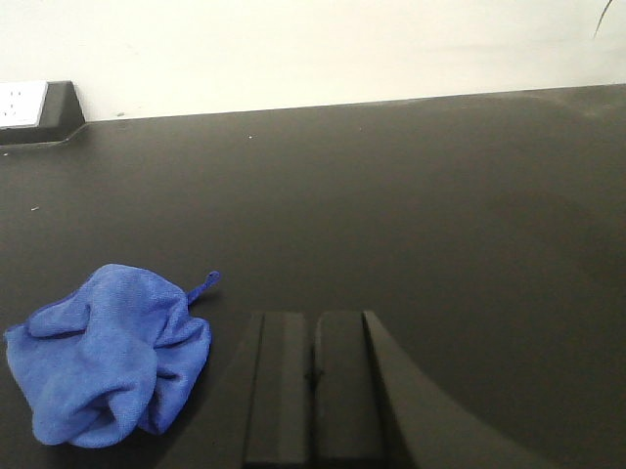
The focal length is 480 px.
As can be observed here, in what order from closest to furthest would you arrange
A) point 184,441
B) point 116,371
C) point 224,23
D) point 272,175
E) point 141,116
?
1. point 184,441
2. point 116,371
3. point 272,175
4. point 224,23
5. point 141,116

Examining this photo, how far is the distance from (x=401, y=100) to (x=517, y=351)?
0.561 metres

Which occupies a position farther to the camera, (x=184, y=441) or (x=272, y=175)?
(x=272, y=175)

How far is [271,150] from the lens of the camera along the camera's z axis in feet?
2.125

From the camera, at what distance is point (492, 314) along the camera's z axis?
1.149ft

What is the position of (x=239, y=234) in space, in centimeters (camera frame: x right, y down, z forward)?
(-7.1, 1.8, 46.5)

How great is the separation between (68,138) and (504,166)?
2.012 ft

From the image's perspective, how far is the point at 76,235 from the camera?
48.3 cm

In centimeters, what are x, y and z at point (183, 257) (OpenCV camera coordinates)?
(-11.6, 3.7, 43.7)

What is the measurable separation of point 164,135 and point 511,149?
0.483 meters

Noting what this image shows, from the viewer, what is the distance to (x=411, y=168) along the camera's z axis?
574 millimetres

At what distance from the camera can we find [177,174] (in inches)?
23.66

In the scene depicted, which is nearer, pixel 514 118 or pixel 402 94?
pixel 514 118

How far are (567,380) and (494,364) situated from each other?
0.136ft

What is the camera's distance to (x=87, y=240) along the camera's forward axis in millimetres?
474

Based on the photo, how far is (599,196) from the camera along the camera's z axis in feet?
1.603

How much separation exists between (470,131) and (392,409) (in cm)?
64.1

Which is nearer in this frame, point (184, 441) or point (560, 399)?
point (184, 441)

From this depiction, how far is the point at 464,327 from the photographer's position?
340 mm

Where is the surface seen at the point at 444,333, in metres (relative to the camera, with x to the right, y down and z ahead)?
(0.091, 0.081, 0.336)

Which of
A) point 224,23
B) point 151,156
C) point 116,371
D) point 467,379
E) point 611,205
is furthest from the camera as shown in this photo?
point 224,23

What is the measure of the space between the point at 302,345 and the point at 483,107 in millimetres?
728

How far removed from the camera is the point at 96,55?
753mm
